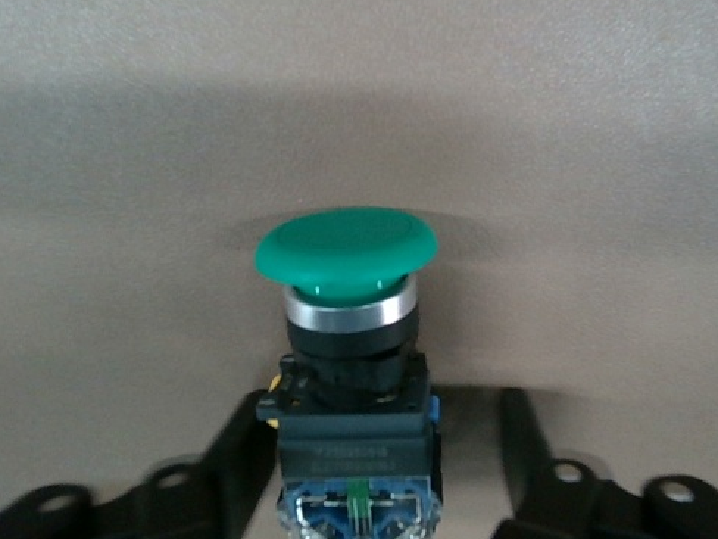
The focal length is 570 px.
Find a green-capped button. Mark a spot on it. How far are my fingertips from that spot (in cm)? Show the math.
Where the fingertips would meet: pixel (386, 418), depth ≈ 16.4 cm
Green-capped button: pixel (345, 255), depth ≈ 11.6 cm
Forward = object depth − fingertip depth = 11.6 − 16.4 = -4.8 cm
Right of the fingertips ≈ -0.5 cm
Down from the fingertips ≈ -5.1 cm
Straight-line distance = √(forward² + right² + down²) = √((-4.8)² + (-0.5)² + (-5.1)²) = 7.0 cm
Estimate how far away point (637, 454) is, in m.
0.152
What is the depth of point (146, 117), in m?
0.137
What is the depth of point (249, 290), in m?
0.145
